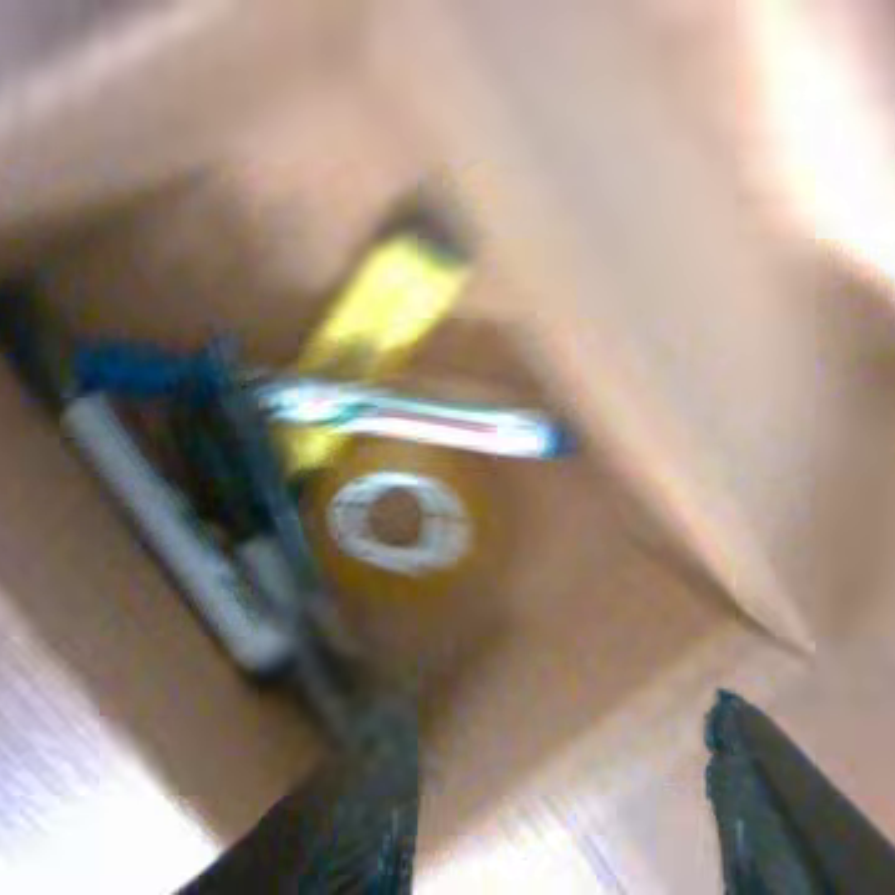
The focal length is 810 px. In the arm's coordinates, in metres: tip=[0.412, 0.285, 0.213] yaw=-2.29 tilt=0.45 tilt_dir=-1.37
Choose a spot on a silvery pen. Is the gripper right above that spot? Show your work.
Silvery pen: at (403, 416)
Where the gripper would land: (409, 495)
Gap right in the image: about -0.002 m
Gap up in the image: about 0.030 m
Image right, in the arm's axes = (cos(yaw), sin(yaw)) = (cos(-2.29), sin(-2.29)) = (-0.659, -0.752)
Image up, in the arm's axes = (-sin(yaw), cos(yaw)) = (0.752, -0.659)
Move = gap right * image right + gap up * image up = -0.002 * (-0.659, -0.752) + 0.030 * (0.752, -0.659) = (0.024, -0.018) m
New position = tip + move = (0.412, 0.285) + (0.024, -0.018) = (0.436, 0.267) m
Distance to move = sqrt(0.024^2 + (-0.018)^2) = 0.030 m
Lined up (within 0.02 m)? 0.030 >= 0.02, so no
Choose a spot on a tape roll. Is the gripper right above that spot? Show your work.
Tape roll: at (394, 520)
Where the gripper would land: (409, 495)
Gap right in the image: about -0.006 m
Gap up in the image: about -0.009 m
Image right, in the arm's axes = (cos(yaw), sin(yaw)) = (cos(-2.29), sin(-2.29)) = (-0.659, -0.752)
Image up, in the arm's axes = (-sin(yaw), cos(yaw)) = (0.752, -0.659)
Move = gap right * image right + gap up * image up = -0.006 * (-0.659, -0.752) + (-0.009) * (0.752, -0.659) = (-0.003, 0.010) m
New position = tip + move = (0.412, 0.285) + (-0.003, 0.010) = (0.409, 0.295) m
Distance to move = sqrt((-0.003)^2 + 0.010^2) = 0.010 m
Lined up (within 0.02 m)? 0.010 < 0.02, so yes
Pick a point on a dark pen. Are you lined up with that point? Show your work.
Dark pen: at (180, 508)
Where the gripper would land: (409, 495)
Gap right in the image: about -0.074 m
Gap up in the image: about 0.001 m
Image right, in the arm's axes = (cos(yaw), sin(yaw)) = (cos(-2.29), sin(-2.29)) = (-0.659, -0.752)
Image up, in the arm's axes = (-sin(yaw), cos(yaw)) = (0.752, -0.659)
Move = gap right * image right + gap up * image up = -0.074 * (-0.659, -0.752) + 0.001 * (0.752, -0.659) = (0.050, 0.055) m
New position = tip + move = (0.412, 0.285) + (0.050, 0.055) = (0.462, 0.340) m
Distance to move = sqrt(0.050^2 + 0.055^2) = 0.074 m
Lined up (within 0.02 m)? 0.074 >= 0.02, so no
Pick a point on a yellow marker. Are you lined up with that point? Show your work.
Yellow marker: at (374, 316)
Where the gripper would land: (409, 495)
Gap right in the image: about -0.013 m
Gap up in the image: about 0.065 m
Image right, in the arm's axes = (cos(yaw), sin(yaw)) = (cos(-2.29), sin(-2.29)) = (-0.659, -0.752)
Image up, in the arm's axes = (-sin(yaw), cos(yaw)) = (0.752, -0.659)
Move = gap right * image right + gap up * image up = -0.013 * (-0.659, -0.752) + 0.065 * (0.752, -0.659) = (0.057, -0.033) m
New position = tip + move = (0.412, 0.285) + (0.057, -0.033) = (0.469, 0.252) m
Distance to move = sqrt(0.057^2 + (-0.033)^2) = 0.066 m
Lined up (within 0.02 m)? 0.066 >= 0.02, so no
